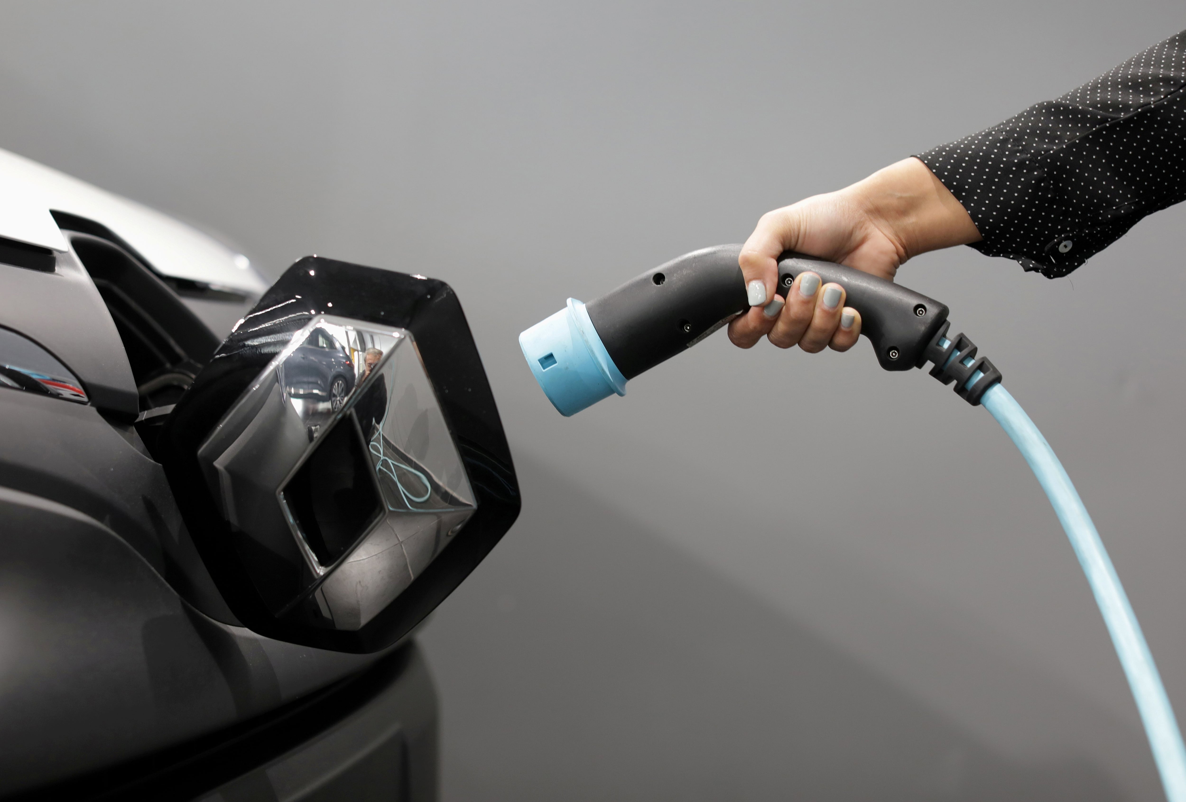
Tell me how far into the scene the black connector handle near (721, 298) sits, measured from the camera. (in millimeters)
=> Around 443 mm.
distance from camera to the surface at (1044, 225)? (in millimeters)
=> Around 476 mm.
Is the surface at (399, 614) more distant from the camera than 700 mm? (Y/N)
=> N.
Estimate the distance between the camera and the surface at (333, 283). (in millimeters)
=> Around 370 mm.
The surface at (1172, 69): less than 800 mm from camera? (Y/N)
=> Y.
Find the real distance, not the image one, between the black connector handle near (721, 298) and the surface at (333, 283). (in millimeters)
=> Around 208 mm.
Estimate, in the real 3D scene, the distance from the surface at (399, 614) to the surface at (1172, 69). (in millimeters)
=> Around 523 mm.
